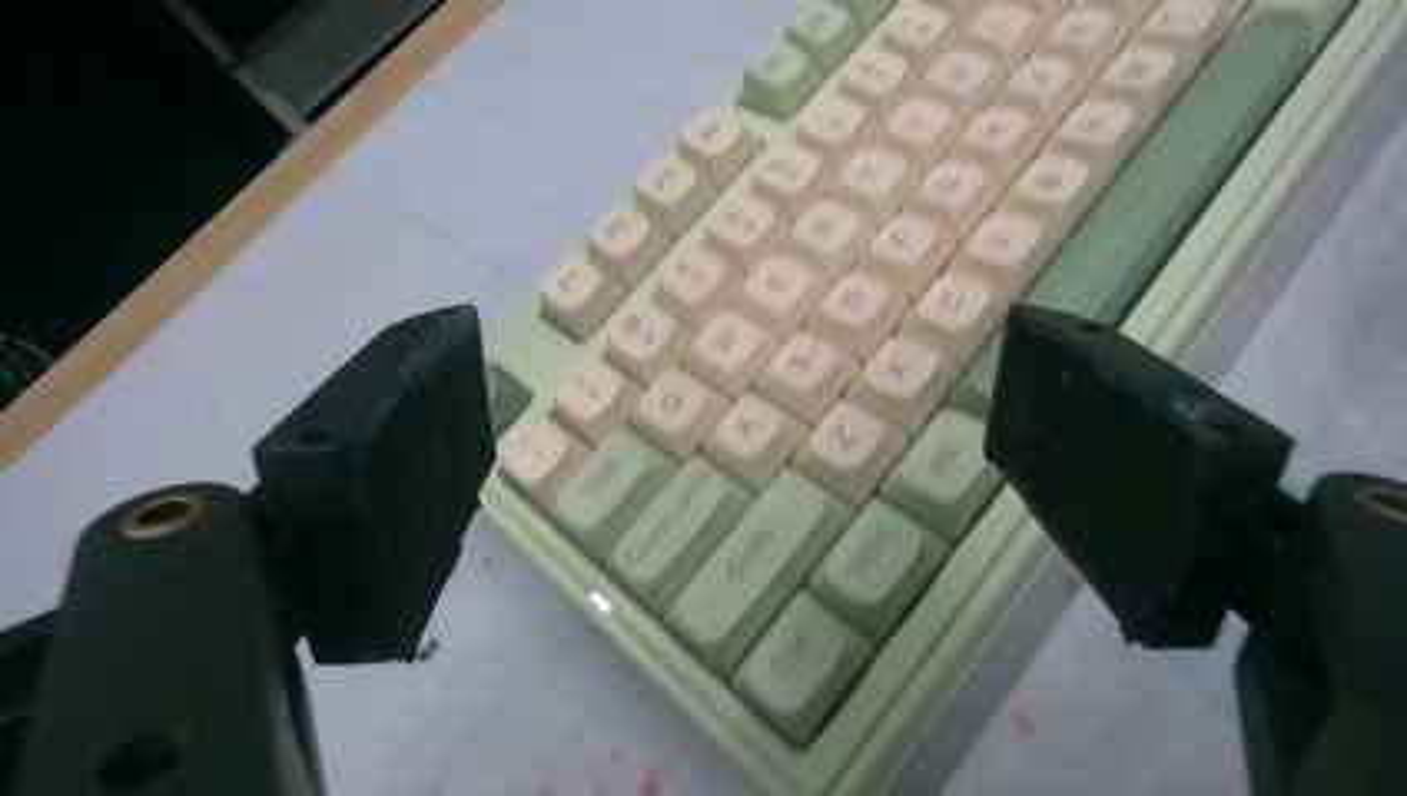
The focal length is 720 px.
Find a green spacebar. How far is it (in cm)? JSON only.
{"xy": [1100, 273], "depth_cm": 14.7}
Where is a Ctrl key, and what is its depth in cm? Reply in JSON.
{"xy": [808, 658], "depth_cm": 12.8}
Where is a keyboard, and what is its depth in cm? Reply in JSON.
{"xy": [960, 157], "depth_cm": 17.5}
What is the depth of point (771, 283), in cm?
17.1
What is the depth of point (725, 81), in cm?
27.0
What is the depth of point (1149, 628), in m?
0.077
